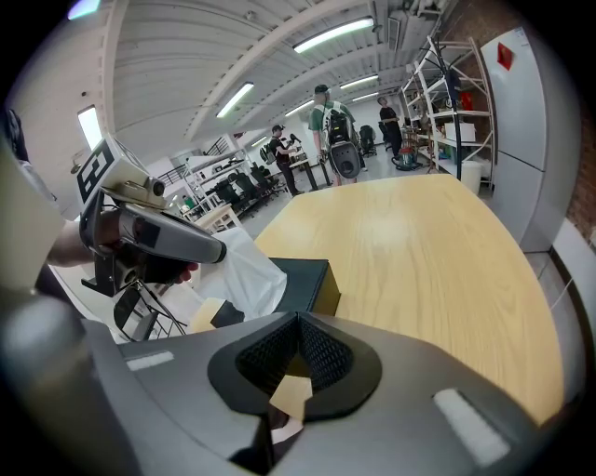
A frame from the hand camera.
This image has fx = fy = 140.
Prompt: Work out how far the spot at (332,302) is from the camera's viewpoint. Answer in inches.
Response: 6.2 inches

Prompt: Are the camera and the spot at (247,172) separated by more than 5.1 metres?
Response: Nope

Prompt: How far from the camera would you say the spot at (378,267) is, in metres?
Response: 0.191 metres

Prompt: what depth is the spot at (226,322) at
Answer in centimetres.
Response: 12.9 centimetres

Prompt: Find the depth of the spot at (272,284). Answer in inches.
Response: 5.7 inches

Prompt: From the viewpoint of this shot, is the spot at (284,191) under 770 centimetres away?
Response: Yep

